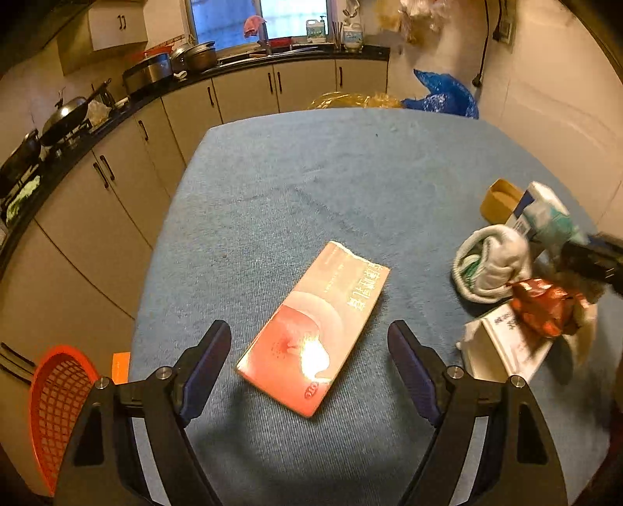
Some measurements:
Give me the range from the camera to the blue table seen at x=312, y=175. Measure in cm.
Answer: Approx. 25.6 cm.
Camera distance of the pink flat box seen at x=315, y=335? Measure in cm.
Answer: Approx. 12.1 cm.
Determine the distance from the pink flat box seen at x=315, y=335 to the surface at x=250, y=187. Measure in cm.
Answer: Approx. 18.9 cm.
Could you estimate how far the rolled white cloth seen at x=493, y=269 is from the camera? Measure in cm.
Answer: Approx. 11.7 cm.
